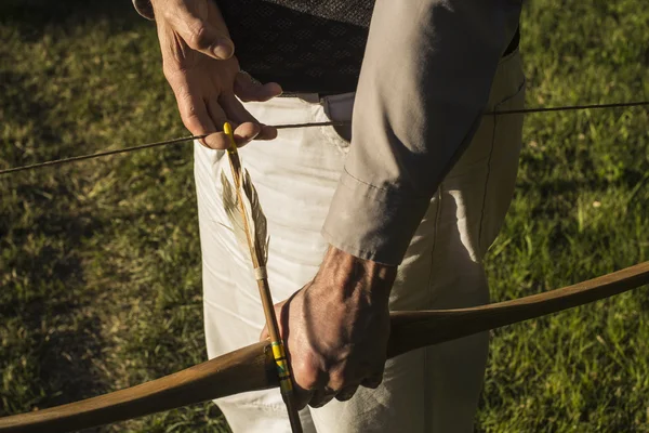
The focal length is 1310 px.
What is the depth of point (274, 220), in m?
1.54
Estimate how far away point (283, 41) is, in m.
1.44
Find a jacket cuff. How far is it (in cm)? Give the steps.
Location: (372, 220)
Endpoints: (328, 213), (416, 227)
Apparent size = √((416 - 328)² + (227 - 213)²) = 89 px
Physical size ≈ 8.8 cm
Depth = focal length × physical size / apparent size = 1310 × 8.8 / 89 = 129.5 cm
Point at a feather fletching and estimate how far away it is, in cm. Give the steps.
Location: (250, 215)
Endpoints: (223, 172), (264, 265)
Apparent size = √((264 - 223)² + (265 - 172)²) = 102 px
Physical size ≈ 10.8 cm
Depth = focal length × physical size / apparent size = 1310 × 10.8 / 102 = 138.7 cm
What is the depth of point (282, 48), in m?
1.44
